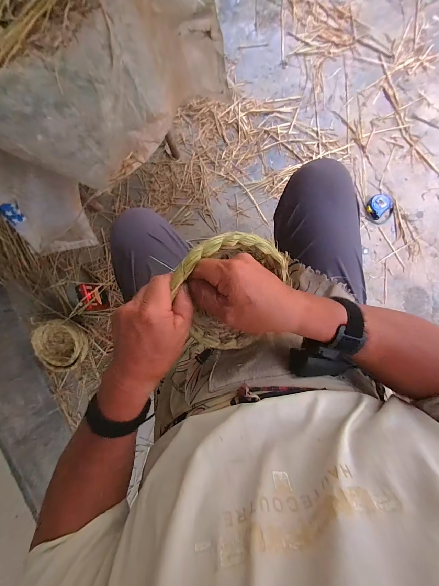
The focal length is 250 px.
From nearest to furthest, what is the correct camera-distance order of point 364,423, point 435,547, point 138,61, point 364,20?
point 435,547 → point 364,423 → point 138,61 → point 364,20

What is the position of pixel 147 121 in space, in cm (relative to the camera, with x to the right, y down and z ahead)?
(-17.6, -41.5, 59.9)

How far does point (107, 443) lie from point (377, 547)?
27.6 cm

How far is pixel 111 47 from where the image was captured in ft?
1.434

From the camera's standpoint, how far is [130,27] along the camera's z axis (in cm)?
45.6

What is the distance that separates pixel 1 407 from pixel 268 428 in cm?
94.2

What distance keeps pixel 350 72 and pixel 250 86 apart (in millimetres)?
365

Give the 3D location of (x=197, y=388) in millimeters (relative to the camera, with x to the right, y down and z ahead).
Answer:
(-30, 131, 339)

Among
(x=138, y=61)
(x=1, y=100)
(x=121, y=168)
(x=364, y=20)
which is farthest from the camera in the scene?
(x=364, y=20)

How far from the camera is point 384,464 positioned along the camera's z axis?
214 millimetres

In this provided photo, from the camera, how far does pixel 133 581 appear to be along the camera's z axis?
0.658 feet

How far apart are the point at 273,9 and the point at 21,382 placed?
1.633 meters

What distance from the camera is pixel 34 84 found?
42.3 cm

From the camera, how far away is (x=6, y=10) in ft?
1.342

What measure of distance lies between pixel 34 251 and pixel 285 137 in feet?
2.983

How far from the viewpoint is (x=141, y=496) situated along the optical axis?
0.870 ft

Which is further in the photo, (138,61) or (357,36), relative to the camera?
(357,36)

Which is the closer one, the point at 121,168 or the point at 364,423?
the point at 364,423

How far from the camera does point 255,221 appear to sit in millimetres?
918

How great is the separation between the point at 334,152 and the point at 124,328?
0.982 metres

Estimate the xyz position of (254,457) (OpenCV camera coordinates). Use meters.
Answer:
(0.034, 0.162, 0.243)

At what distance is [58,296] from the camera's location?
93.6cm

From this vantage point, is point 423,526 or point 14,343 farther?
point 14,343
